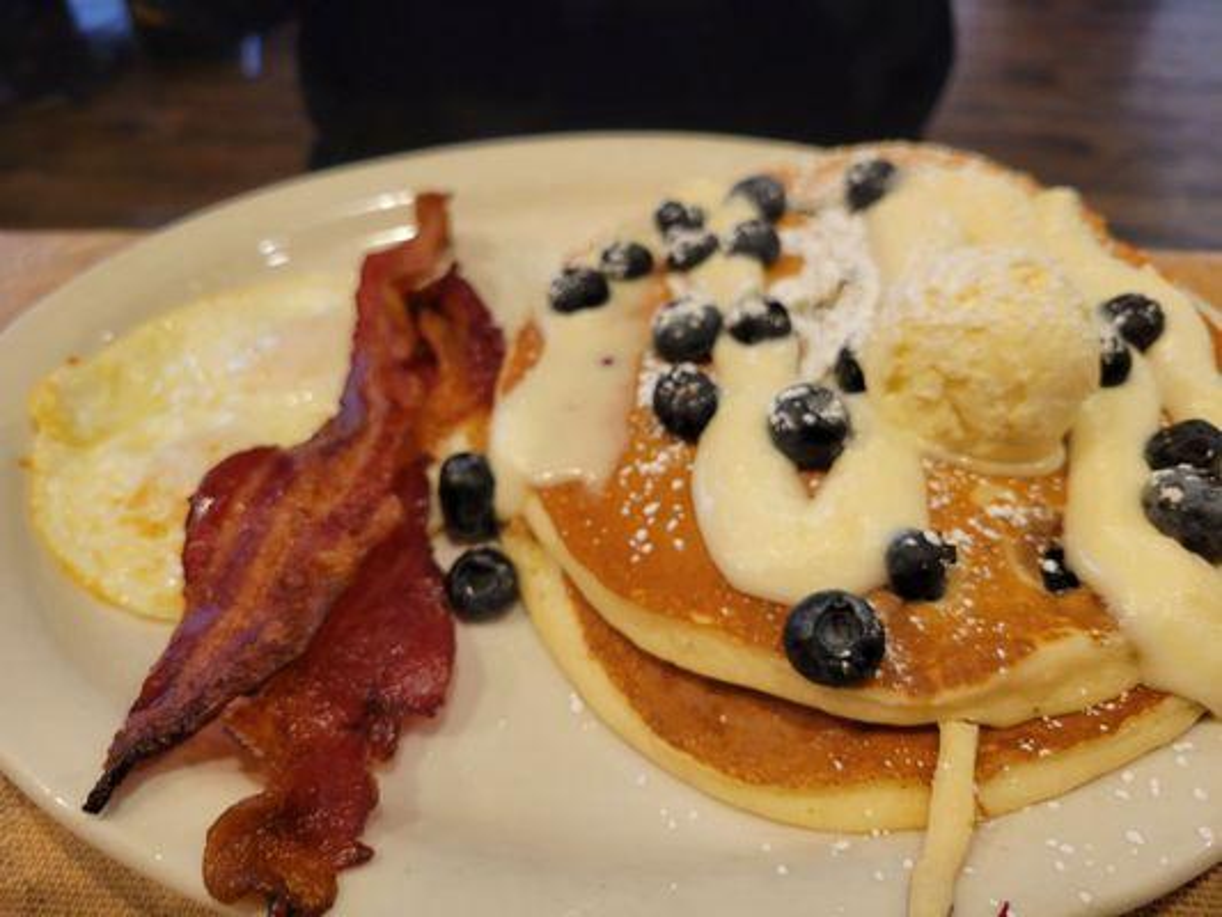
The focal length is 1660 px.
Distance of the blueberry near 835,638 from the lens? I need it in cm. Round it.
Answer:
28 centimetres
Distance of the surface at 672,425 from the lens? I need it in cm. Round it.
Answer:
32 centimetres
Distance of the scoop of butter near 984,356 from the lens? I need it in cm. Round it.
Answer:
30 centimetres
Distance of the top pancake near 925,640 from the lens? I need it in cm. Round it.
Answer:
29 centimetres
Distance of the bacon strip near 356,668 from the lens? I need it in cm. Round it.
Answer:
31 centimetres
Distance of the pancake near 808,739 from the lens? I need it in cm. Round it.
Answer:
29 centimetres
